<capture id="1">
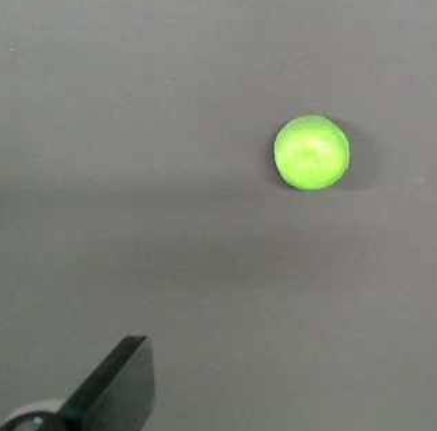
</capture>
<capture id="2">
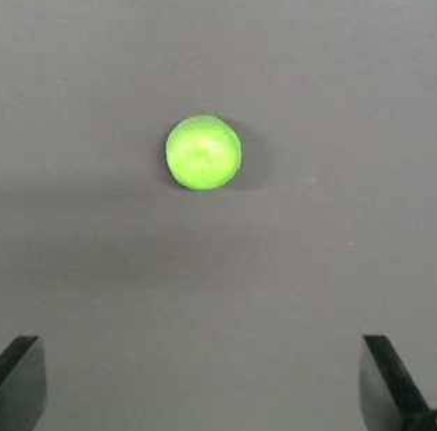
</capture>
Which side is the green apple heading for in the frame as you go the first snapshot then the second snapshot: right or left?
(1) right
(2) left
2
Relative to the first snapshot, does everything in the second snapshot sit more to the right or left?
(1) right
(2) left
2
